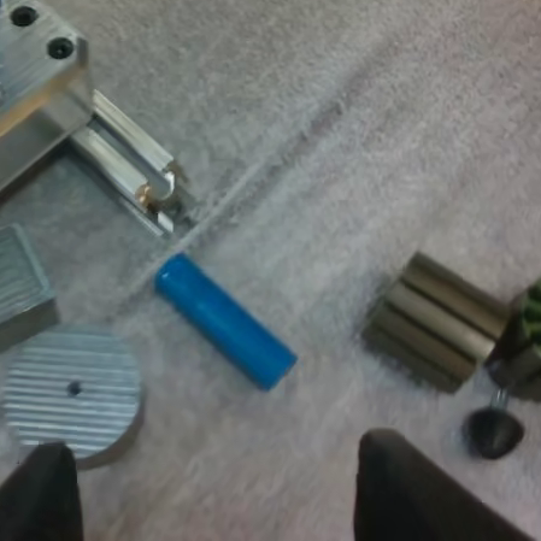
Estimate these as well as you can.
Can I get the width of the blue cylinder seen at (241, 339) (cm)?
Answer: ~1.7 centimeters
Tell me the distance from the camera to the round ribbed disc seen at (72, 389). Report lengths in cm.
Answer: ~26.1 centimeters
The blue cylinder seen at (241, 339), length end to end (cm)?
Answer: ~6.5 centimeters
